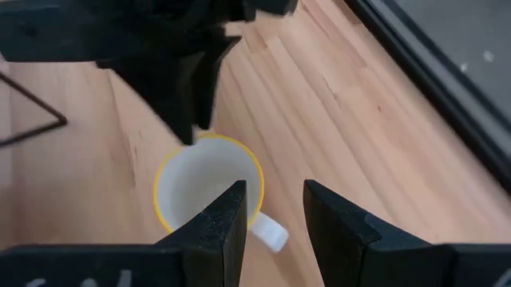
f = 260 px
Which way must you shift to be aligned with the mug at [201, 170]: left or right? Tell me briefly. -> The mug at [201, 170]? left.
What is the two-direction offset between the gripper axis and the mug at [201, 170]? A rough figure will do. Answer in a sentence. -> The gripper should go 55 mm to the left and 40 mm down.
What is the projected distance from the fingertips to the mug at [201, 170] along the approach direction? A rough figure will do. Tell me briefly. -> The mug at [201, 170]: 103 mm.
